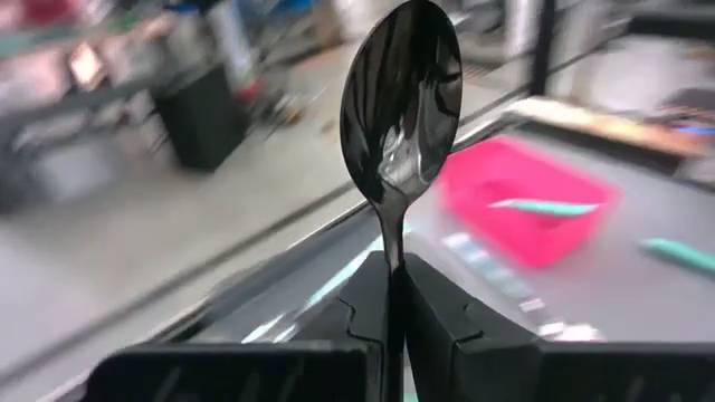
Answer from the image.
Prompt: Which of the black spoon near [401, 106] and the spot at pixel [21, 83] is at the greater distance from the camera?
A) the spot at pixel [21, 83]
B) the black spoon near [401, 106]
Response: A) the spot at pixel [21, 83]

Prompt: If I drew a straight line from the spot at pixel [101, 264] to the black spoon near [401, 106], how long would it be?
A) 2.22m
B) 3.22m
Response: A) 2.22m

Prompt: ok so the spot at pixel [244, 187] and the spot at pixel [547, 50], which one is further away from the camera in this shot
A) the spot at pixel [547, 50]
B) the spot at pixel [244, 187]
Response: B) the spot at pixel [244, 187]

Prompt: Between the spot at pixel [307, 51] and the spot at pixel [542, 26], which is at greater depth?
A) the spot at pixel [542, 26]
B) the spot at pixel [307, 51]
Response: B) the spot at pixel [307, 51]

